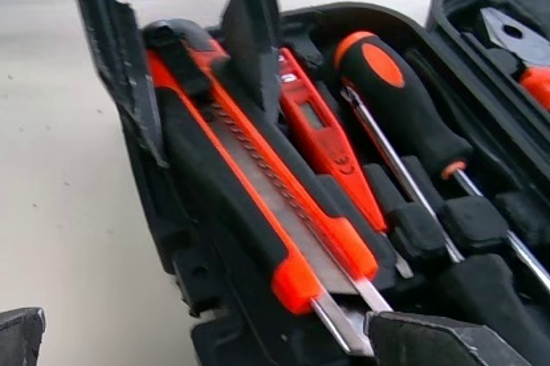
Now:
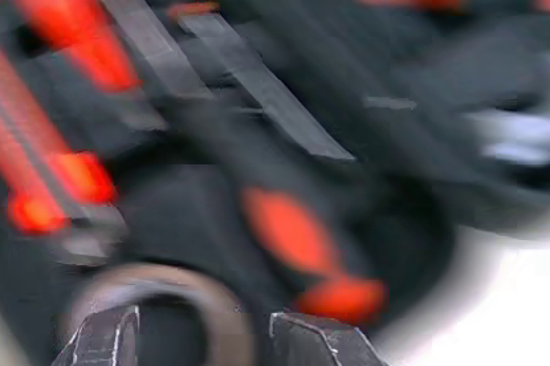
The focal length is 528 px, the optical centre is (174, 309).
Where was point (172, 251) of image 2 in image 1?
out of view
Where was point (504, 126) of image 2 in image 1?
out of view
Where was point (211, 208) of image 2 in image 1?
out of view
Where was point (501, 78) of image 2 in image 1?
out of view
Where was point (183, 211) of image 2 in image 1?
out of view
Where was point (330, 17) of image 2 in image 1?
out of view
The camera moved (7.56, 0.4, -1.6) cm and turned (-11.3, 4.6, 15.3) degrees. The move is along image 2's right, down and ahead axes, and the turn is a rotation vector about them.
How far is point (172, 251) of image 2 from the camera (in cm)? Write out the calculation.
Same point in image 1: out of view, so can't triangulate
Depth ≈ 16.2 cm
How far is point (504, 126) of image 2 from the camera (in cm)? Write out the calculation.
Same point in image 1: out of view, so can't triangulate
Depth ≈ 17.7 cm
